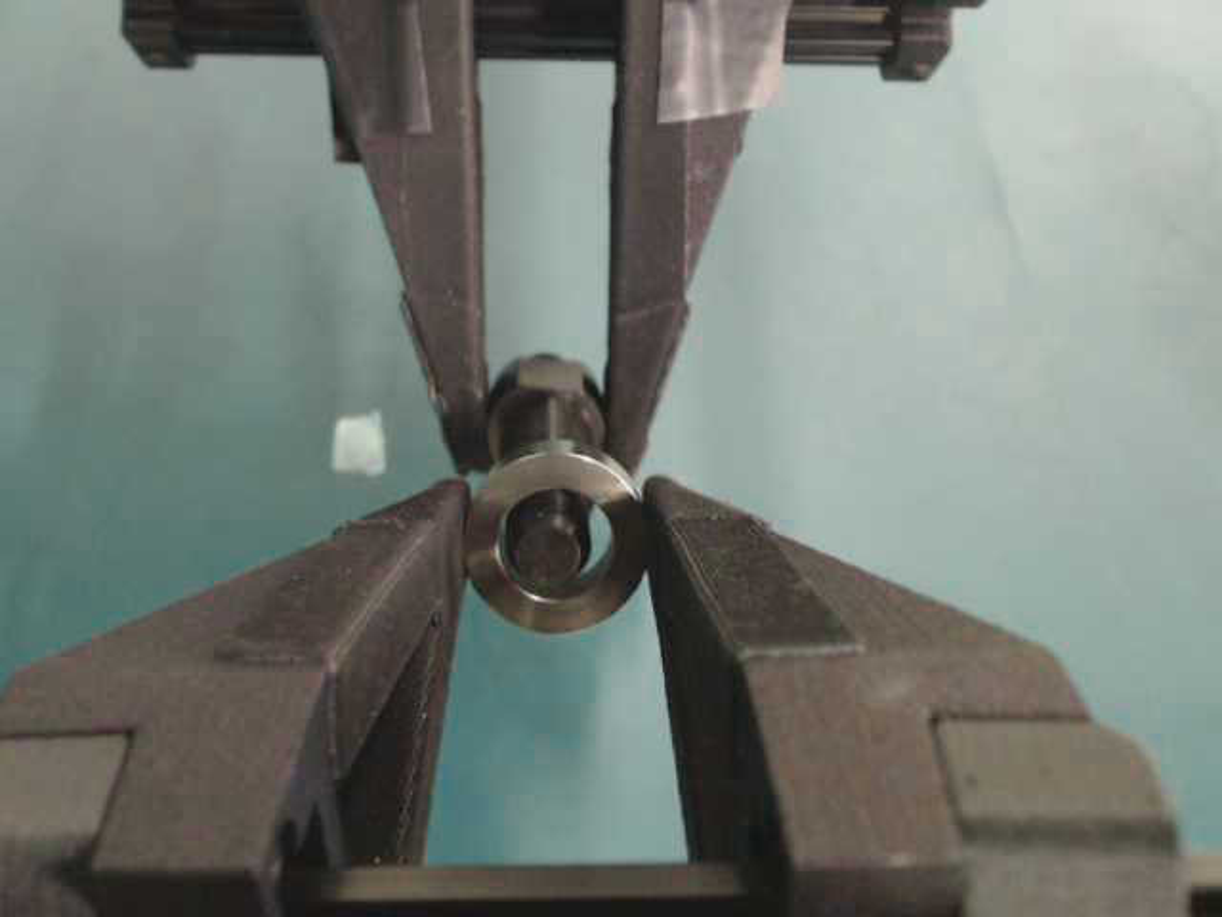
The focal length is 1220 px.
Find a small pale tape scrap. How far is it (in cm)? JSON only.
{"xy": [358, 446], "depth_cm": 27.7}
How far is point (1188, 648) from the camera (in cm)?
28.2
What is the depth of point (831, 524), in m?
0.286
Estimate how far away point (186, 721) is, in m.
0.077
